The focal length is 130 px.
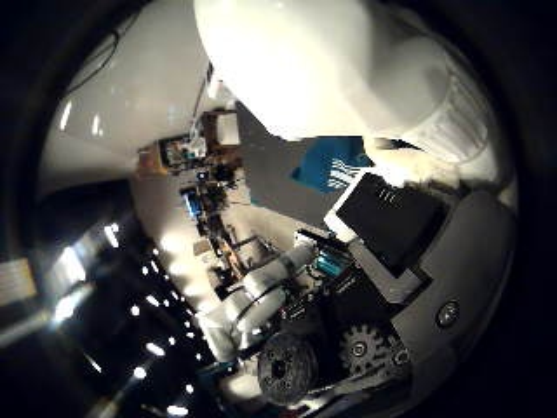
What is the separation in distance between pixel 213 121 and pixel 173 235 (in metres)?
4.912

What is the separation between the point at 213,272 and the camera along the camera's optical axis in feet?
15.834

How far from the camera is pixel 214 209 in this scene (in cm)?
446.5

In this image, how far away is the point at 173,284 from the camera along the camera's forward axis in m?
4.093

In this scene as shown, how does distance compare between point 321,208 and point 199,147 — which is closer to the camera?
point 321,208

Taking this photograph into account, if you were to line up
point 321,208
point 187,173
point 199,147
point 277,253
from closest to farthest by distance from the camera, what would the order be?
point 321,208 < point 199,147 < point 277,253 < point 187,173

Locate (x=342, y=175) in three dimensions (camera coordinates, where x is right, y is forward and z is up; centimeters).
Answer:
(14.1, 26.6, 6.9)

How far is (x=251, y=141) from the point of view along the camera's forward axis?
607 millimetres

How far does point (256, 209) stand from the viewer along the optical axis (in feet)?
8.357

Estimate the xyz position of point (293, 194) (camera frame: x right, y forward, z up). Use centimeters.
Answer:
(5.8, 48.5, 4.6)

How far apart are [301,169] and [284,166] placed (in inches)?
4.60

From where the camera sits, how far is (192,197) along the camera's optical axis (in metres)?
4.083

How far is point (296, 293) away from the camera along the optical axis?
6.430 ft

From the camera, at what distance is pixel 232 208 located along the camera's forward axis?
12.312 feet

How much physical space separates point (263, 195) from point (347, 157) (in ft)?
1.551

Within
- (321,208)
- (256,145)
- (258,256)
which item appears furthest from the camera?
(258,256)

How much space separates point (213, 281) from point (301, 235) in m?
5.880

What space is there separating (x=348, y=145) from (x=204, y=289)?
274.00 inches

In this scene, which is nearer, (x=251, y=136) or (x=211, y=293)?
(x=251, y=136)

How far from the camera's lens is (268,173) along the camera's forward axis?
0.567m

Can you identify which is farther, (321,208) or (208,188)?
(208,188)

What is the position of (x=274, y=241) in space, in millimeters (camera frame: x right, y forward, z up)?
(-62, 2356, -632)

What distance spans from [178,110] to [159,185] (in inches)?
170.61
